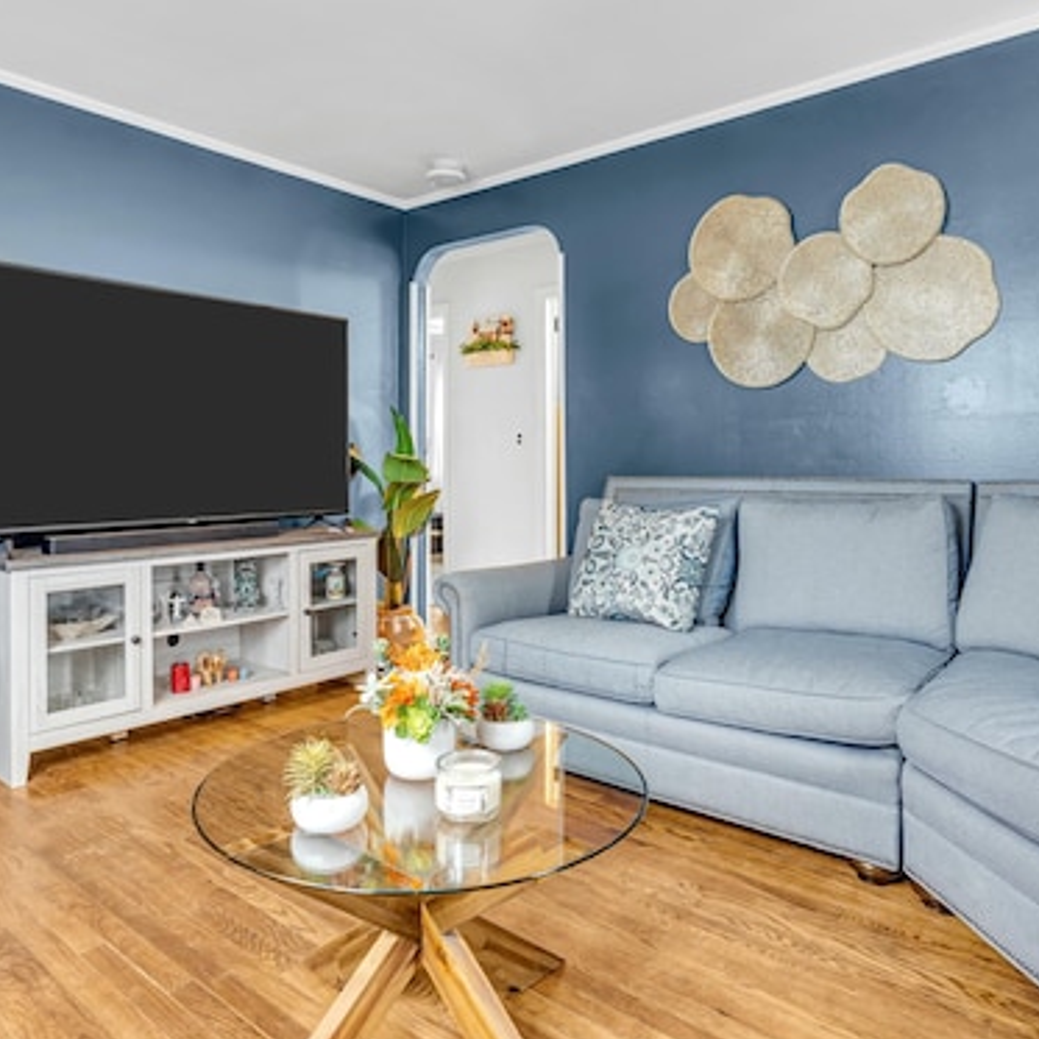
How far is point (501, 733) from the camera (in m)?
1.876
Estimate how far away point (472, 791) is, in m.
1.566
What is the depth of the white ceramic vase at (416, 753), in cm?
172.8
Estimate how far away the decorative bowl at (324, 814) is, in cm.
148.6
